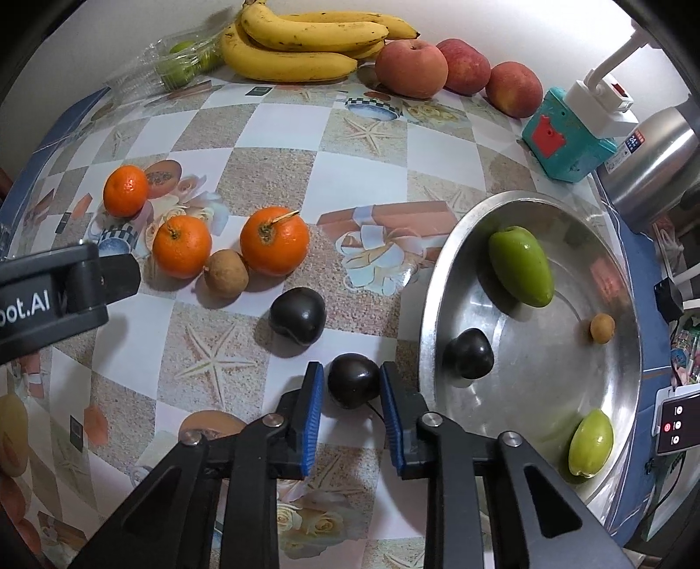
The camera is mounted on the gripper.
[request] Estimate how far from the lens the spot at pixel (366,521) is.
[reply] 0.114 meters
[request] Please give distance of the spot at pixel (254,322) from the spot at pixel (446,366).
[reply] 0.108 meters
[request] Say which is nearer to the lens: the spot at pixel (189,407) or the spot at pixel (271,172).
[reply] the spot at pixel (189,407)
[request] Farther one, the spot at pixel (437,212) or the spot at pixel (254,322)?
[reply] the spot at pixel (437,212)
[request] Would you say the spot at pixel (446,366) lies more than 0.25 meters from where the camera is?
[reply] no
